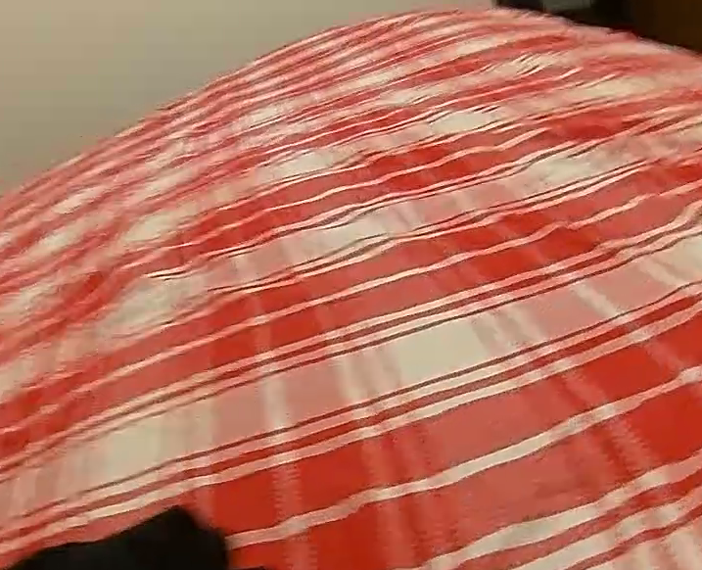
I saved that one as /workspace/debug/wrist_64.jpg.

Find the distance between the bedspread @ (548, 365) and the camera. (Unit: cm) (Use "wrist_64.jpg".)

25 centimetres

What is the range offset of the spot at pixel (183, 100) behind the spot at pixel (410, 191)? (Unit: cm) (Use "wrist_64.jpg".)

93 centimetres

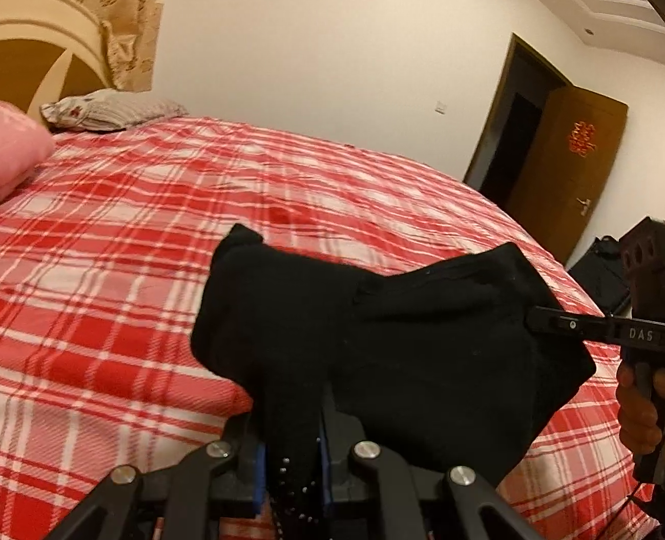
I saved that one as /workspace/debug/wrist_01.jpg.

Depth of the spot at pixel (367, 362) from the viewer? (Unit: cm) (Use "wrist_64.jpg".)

30 centimetres

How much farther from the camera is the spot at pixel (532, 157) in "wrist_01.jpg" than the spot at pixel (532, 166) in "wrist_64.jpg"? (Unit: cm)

216 centimetres

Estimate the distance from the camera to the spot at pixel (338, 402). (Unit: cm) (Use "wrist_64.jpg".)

28 centimetres

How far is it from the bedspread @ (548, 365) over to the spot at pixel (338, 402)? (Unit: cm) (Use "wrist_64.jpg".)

10 centimetres

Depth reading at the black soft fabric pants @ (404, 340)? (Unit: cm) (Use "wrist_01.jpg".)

15 centimetres

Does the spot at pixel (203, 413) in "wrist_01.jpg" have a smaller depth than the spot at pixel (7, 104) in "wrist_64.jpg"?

yes

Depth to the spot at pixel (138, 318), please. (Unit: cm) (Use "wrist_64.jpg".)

43 centimetres

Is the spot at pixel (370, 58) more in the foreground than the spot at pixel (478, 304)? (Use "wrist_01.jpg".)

no

